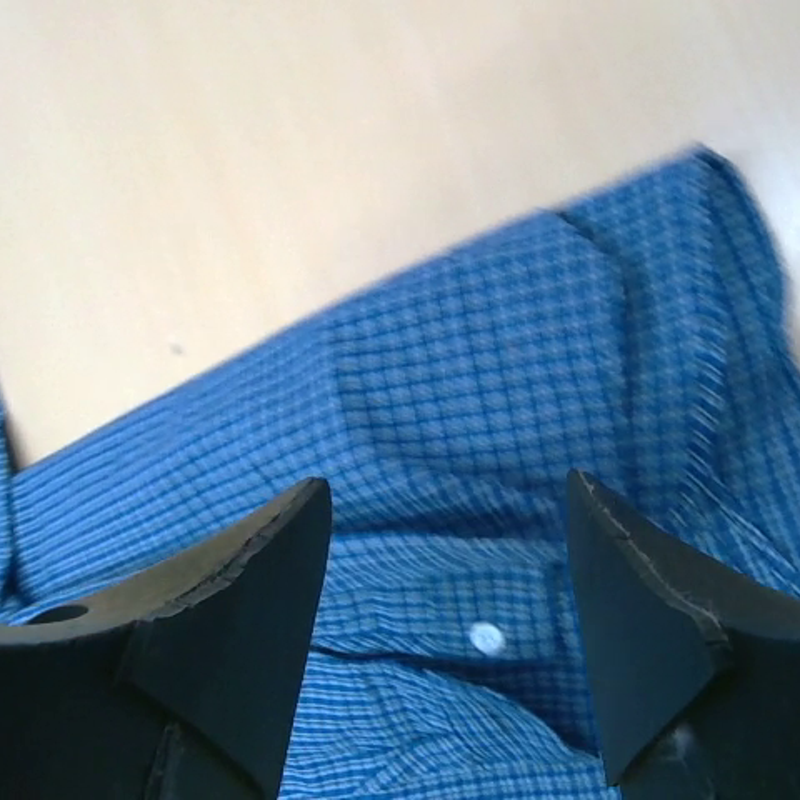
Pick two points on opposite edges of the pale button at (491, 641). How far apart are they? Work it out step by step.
Real span ≈ 1.6 cm
Opposite edges: (470, 627), (503, 649)
Apparent span = √((503 - 470)² + (649 - 627)²) = 40 px
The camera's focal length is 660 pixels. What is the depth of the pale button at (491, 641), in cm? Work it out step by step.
Distance from the camera = focal length · real span / apparent span = 660 · 1.6 / 40 = 26.4 cm
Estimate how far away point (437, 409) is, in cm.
24.8
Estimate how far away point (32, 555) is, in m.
0.350
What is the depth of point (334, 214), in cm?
27.5
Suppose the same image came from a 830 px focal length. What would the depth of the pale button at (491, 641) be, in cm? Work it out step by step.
Distance from the camera = focal length · real span / apparent span = 830 · 1.6 / 40 = 33.2 cm
